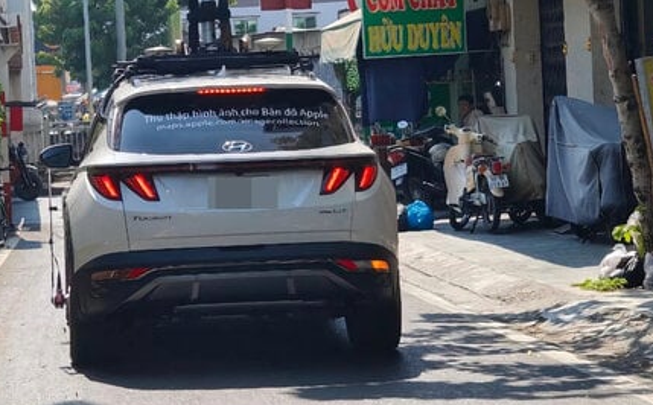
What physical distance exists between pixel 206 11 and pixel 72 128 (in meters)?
37.3

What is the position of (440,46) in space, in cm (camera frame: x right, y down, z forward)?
(159, -218, 2177)

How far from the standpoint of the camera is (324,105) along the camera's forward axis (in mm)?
9668

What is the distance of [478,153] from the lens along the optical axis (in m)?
19.1

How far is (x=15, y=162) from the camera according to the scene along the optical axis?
109 feet

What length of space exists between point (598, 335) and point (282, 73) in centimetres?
284

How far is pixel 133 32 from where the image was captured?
62956 millimetres

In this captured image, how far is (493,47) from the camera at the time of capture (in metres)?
22.8

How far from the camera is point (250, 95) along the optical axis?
9539 millimetres

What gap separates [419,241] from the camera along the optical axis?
18.4 meters

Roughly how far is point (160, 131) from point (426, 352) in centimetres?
239

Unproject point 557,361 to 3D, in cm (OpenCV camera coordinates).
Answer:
(145, 100, 985)

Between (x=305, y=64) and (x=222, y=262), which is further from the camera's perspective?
(x=305, y=64)

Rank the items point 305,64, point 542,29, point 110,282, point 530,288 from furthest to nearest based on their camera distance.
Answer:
point 542,29 > point 530,288 > point 305,64 > point 110,282

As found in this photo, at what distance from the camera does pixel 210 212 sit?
357 inches

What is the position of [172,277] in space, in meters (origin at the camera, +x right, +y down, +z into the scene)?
(-0.90, 0.44, 9.06)

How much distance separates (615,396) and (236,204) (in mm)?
2415

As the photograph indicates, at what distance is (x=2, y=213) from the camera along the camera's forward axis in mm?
22496

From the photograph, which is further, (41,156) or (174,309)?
(41,156)

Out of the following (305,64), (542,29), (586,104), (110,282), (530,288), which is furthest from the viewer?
(542,29)

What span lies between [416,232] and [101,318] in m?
10.7

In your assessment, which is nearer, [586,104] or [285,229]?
[285,229]

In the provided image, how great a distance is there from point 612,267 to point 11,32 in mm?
26908
